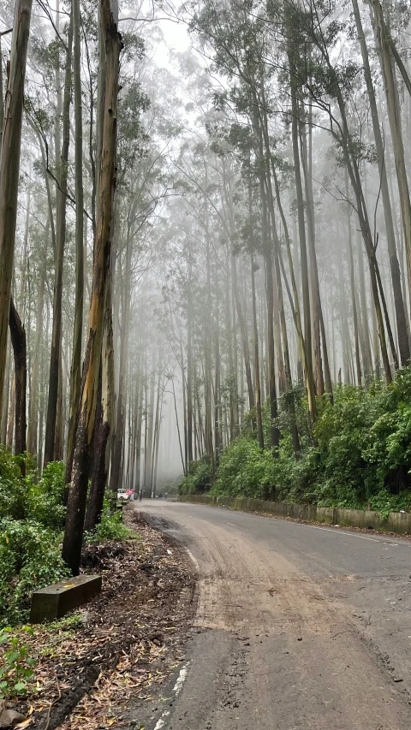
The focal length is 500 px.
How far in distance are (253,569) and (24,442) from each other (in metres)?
6.64

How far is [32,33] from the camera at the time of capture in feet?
64.9

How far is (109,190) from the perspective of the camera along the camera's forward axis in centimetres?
648

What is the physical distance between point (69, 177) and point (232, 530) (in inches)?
493

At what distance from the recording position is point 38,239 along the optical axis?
70.4 ft

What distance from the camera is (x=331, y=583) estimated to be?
17.5 ft

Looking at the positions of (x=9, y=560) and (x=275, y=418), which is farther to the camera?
(x=275, y=418)

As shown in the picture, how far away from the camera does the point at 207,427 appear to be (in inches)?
1098

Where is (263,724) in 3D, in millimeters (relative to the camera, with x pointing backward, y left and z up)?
(-2559, -294, -1831)

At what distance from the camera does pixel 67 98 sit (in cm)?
1339

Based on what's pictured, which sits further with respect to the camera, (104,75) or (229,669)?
(104,75)

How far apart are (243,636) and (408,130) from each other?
93.0 feet

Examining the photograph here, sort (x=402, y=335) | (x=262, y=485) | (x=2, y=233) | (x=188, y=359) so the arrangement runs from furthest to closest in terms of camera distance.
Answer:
(x=188, y=359) → (x=262, y=485) → (x=402, y=335) → (x=2, y=233)

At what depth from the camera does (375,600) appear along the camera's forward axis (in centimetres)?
457

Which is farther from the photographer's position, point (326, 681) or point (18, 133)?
point (18, 133)

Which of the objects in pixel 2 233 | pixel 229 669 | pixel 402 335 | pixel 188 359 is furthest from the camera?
pixel 188 359

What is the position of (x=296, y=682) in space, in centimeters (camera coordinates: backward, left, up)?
(-298, -54, -188)

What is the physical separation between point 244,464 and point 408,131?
761 inches

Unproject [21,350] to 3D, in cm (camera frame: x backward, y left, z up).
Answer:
(-939, 343, 27)

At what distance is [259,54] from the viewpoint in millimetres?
15977

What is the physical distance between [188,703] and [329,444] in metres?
10.1

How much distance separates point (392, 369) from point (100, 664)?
21.8 m

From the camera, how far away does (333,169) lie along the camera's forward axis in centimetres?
2803
